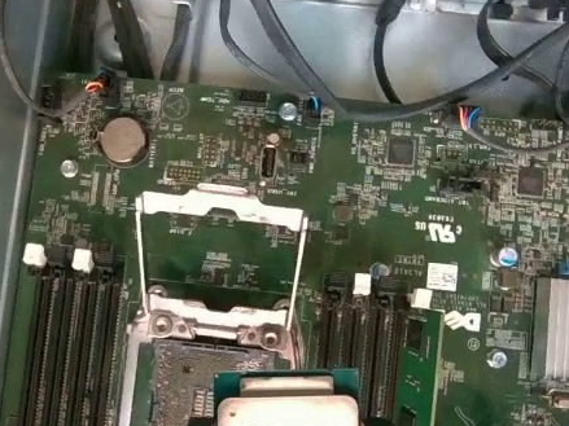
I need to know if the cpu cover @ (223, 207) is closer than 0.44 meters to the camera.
Yes.
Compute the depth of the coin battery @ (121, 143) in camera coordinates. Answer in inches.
Close to 8.8 inches.
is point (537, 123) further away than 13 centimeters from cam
Yes.
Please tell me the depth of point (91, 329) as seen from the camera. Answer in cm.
It's about 21.4 centimeters away.
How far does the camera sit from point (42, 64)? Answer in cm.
That's 22.7 centimeters.
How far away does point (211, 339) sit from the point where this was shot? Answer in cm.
21.5 centimeters or so.
